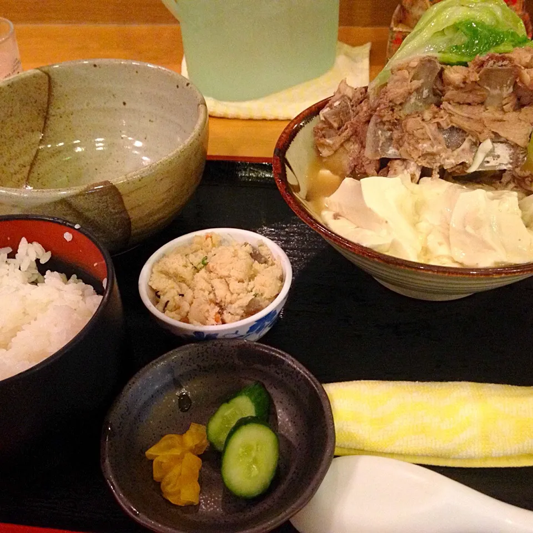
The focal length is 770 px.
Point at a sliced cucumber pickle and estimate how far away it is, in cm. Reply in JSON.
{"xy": [250, 457], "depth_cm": 37.1}
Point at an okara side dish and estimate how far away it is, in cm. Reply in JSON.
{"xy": [215, 280], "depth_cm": 44.4}
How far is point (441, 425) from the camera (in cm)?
39.8
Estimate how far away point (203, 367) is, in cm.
41.3
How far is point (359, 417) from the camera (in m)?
0.401
